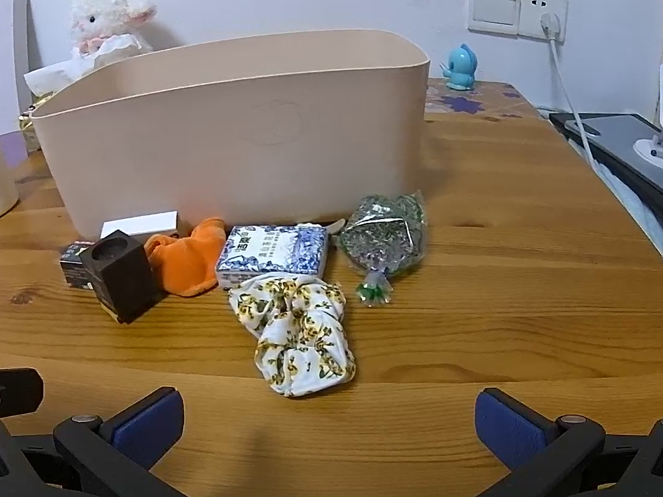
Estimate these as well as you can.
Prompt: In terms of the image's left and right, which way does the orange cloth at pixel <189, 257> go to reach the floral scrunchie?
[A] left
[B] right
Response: [B] right

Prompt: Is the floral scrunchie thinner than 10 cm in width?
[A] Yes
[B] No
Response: [A] Yes

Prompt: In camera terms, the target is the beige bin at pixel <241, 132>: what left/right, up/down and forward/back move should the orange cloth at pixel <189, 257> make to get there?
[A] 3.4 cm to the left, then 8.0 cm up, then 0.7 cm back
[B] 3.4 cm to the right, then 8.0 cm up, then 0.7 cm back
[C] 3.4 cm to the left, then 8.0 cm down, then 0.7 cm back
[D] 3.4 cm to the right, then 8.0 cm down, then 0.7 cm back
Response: [B] 3.4 cm to the right, then 8.0 cm up, then 0.7 cm back

